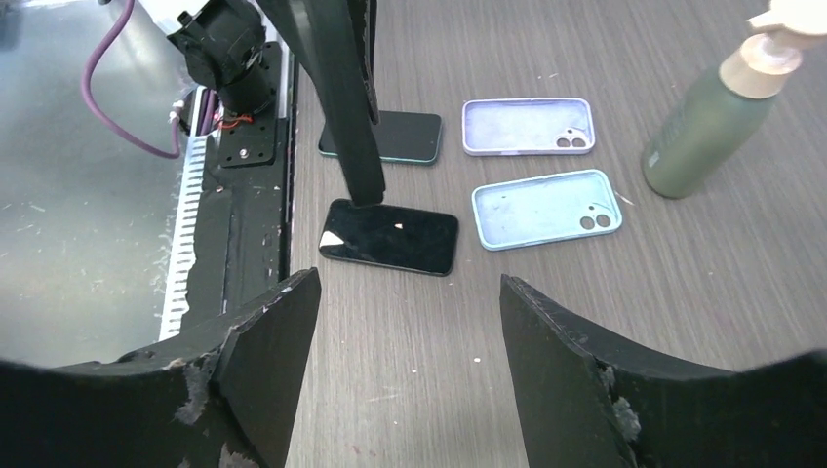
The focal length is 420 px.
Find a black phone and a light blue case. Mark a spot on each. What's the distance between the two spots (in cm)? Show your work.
Black phone: pixel (397, 238), depth ≈ 46.0 cm
Light blue case: pixel (558, 207), depth ≈ 46.3 cm
Gap across the image ≈ 18.0 cm
Depth gap = 46.3 − 46.0 = 0.3 cm
Total distance = √(gap across the image² + depth gap²) = √(18.0² + 0.3²) = 18.0 cm
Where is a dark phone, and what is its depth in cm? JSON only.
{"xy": [406, 132], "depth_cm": 51.2}
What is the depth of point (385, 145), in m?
0.507
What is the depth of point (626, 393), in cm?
6.0
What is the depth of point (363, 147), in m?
0.136
